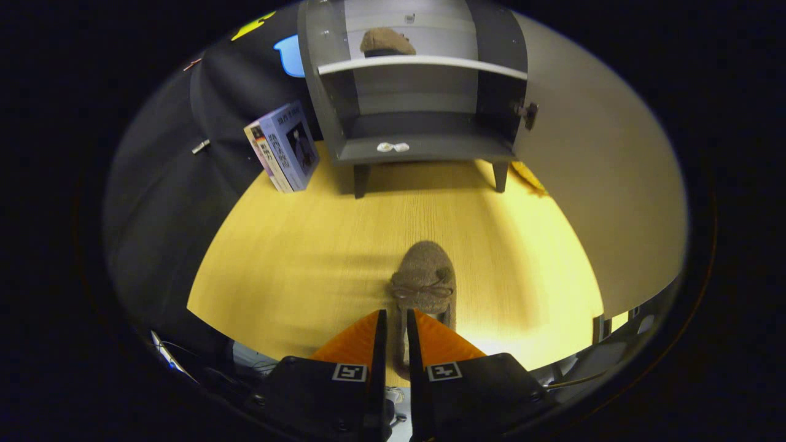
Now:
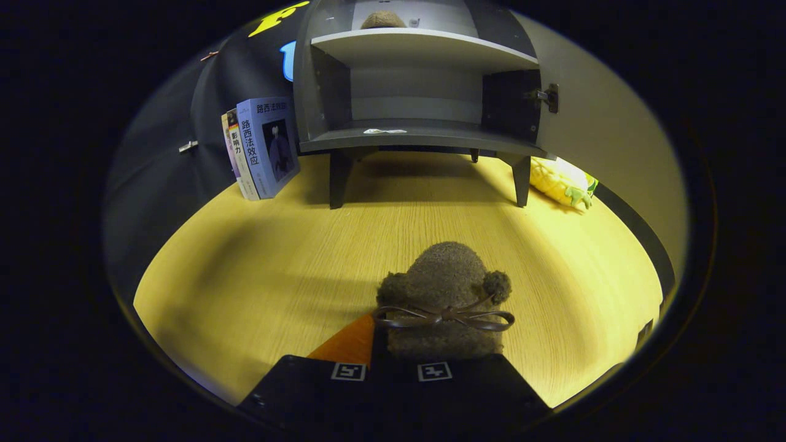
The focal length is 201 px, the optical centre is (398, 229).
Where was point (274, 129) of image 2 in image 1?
[295, 133]
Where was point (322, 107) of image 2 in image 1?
[340, 123]
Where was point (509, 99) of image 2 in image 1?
[499, 101]
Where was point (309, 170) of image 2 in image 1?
[327, 159]
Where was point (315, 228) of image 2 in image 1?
[348, 216]
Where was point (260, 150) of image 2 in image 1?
[288, 155]
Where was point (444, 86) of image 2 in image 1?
[442, 81]
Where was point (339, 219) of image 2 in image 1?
[363, 207]
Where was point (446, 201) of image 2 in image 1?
[441, 189]
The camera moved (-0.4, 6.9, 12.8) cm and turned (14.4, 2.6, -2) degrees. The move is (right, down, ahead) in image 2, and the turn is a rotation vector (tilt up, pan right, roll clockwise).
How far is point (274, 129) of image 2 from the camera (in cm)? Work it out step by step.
Same point in image 1: (295, 133)
Lens distortion: too large to triangulate
Depth ≈ 32.0 cm
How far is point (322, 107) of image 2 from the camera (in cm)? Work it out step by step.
Same point in image 1: (340, 123)
Lens distortion: too large to triangulate
Depth ≈ 24.4 cm
